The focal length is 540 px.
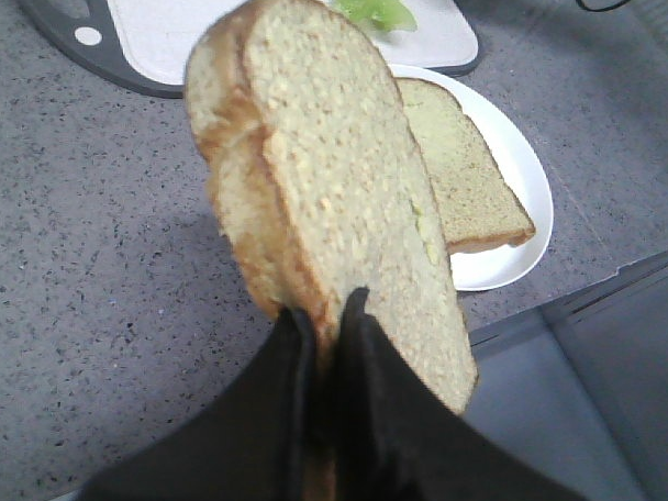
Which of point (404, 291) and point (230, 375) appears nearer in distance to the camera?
point (404, 291)

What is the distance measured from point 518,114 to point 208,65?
393mm

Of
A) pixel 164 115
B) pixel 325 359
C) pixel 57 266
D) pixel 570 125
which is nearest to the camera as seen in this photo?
pixel 325 359

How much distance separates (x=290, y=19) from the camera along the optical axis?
0.133 metres

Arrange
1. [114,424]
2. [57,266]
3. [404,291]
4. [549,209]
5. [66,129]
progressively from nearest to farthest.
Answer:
[404,291] → [114,424] → [57,266] → [66,129] → [549,209]

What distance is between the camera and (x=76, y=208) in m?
0.290

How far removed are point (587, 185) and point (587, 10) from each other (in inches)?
10.20

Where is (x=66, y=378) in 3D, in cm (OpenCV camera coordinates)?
(-12.3, 5.9, 25.3)

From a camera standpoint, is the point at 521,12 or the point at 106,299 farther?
the point at 521,12

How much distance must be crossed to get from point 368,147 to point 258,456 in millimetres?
106

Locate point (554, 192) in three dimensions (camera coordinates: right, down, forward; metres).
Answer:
(0.173, -0.045, 0.424)

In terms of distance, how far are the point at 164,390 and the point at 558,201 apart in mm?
319

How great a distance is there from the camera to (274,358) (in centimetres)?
9.7

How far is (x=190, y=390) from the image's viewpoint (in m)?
0.269

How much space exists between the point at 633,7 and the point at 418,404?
0.707 m

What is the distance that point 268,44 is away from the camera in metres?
0.121

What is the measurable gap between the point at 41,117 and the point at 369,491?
0.308 meters

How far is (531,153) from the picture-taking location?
0.403 meters

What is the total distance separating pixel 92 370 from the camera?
258mm

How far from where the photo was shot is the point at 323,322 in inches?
4.52

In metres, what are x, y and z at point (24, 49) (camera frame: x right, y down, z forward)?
(-0.186, -0.121, 0.322)

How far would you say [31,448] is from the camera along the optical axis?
0.236 meters

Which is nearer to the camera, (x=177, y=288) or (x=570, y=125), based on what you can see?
(x=177, y=288)
